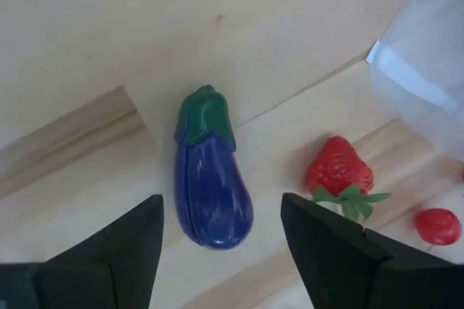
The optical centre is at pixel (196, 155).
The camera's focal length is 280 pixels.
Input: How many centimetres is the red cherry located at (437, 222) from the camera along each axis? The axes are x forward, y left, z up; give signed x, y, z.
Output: (18.7, -16.3, -4.4)
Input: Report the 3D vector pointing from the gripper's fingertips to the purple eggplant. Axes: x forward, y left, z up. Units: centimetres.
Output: (0.7, 0.5, 0.2)
